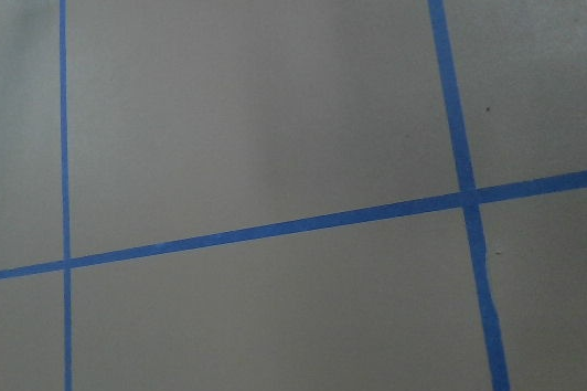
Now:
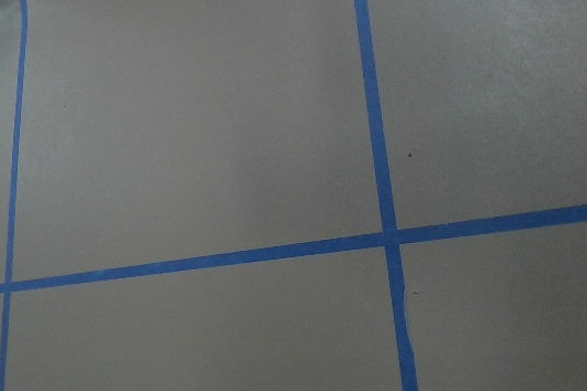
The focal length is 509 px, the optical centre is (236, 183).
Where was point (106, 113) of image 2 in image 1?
[154, 83]
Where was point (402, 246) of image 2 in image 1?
[481, 206]
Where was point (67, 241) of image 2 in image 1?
[124, 215]
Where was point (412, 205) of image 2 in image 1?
[492, 163]
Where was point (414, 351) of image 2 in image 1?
[500, 315]
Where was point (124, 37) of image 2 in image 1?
[167, 3]
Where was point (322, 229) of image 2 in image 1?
[393, 192]
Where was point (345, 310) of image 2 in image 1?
[423, 275]
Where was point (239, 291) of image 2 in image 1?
[307, 258]
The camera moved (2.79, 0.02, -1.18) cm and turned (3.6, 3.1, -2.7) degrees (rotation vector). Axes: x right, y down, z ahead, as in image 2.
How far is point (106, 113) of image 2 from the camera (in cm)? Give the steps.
In image 1: (154, 83)
Lens distortion: small
Corrected for the turn = (154, 83) rotated by (-3.6, -3.1, 2.7) degrees = (131, 111)
Disparity in x = 131 - 106 = 25 px
Pixels from centre = 131 - 236 = -105 px
Depth = (focal length * move right - pixels from centre * move ahead) / disparity = (509 * 2.79 - (-105) * (-1.18)) / 25 = (1420.11 - 123.9) / 25 = 1296.21 / 25 = 51.8 cm
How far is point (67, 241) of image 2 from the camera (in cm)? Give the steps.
In image 1: (124, 215)
Lens distortion: small
Corrected for the turn = (124, 215) rotated by (-3.6, -3.1, 2.7) degrees = (92, 242)
Disparity in x = 92 - 67 = 25 px
Pixels from centre = 92 - 236 = -144 px
Depth = (focal length * move right - pixels from centre * move ahead) / disparity = (509 * 2.79 - (-144) * (-1.18)) / 25 = (1420.11 - 169.92) / 25 = 1250.19 / 25 = 50.0 cm
